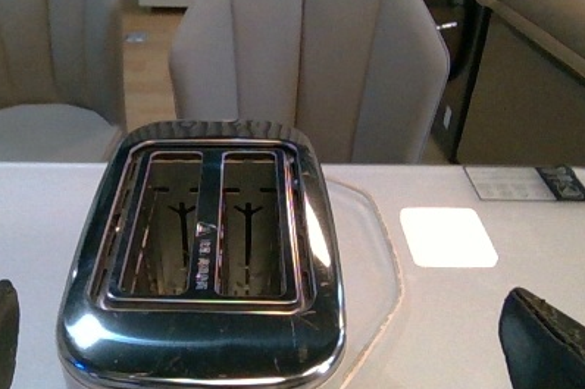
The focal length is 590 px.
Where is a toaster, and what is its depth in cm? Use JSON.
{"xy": [202, 317], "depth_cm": 29.5}
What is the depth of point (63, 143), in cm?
136.4
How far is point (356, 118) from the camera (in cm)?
115.1
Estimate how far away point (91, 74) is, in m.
1.445
